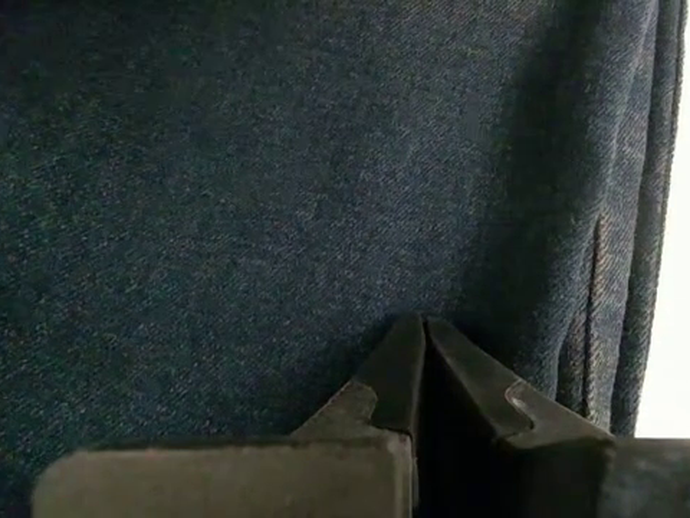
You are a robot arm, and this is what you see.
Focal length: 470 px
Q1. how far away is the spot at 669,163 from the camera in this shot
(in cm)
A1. 11.6 cm

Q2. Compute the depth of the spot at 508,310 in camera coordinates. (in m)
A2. 0.102 m

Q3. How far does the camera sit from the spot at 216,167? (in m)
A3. 0.109 m

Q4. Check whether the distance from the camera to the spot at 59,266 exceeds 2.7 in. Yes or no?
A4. yes

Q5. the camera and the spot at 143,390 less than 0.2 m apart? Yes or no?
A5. yes

